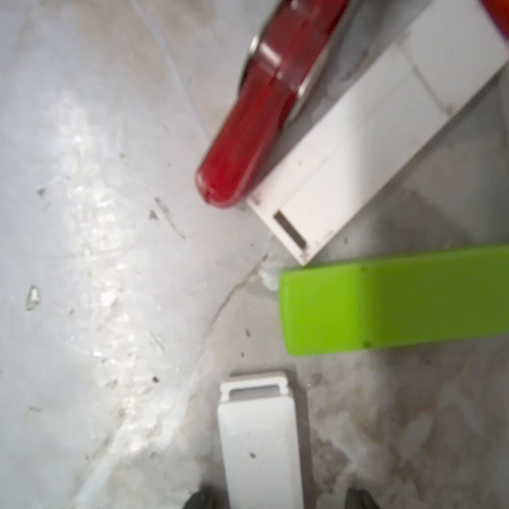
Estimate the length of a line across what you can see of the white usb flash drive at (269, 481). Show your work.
True size ≈ 1.9 cm
Opposite edges: (226, 487), (301, 478)
Size in the image = √((301 - 226)² + (487 - 478)²) = 76 px
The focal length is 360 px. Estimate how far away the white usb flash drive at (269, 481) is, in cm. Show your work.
Depth = focal length · true size / size in the image = 360 · 1.9 / 76 = 9.0 cm
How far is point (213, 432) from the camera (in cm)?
9.1
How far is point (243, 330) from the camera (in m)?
0.086
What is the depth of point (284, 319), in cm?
7.9
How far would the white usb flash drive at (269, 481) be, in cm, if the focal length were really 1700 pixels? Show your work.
Depth = focal length · true size / size in the image = 1700 · 1.9 / 76 = 42.5 cm
